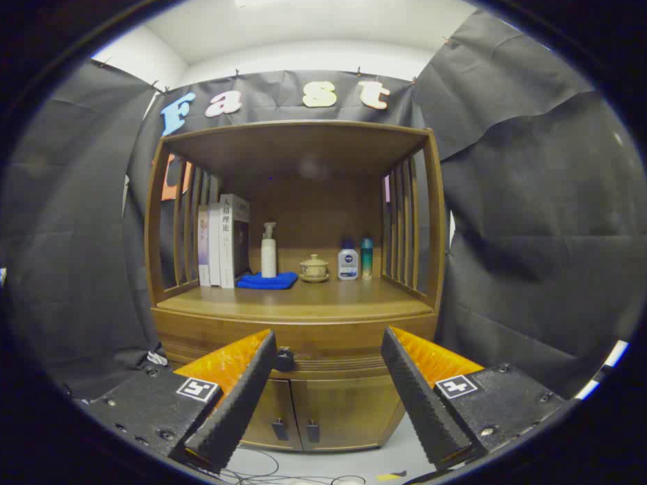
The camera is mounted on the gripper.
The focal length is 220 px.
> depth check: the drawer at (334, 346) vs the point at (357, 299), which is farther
the point at (357, 299)
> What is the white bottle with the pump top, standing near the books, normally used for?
Dispensing liquid or foam
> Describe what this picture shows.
A wide-angle view past two gripper fingers shows a wooden cabinet with books, bottles, a lidded cup and a blue cloth on its shelf, with dark sheeting and colourful letters around it.
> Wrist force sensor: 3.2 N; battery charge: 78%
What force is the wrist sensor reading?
3.2 N
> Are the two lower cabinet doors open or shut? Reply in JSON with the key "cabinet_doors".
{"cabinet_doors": "shut"}
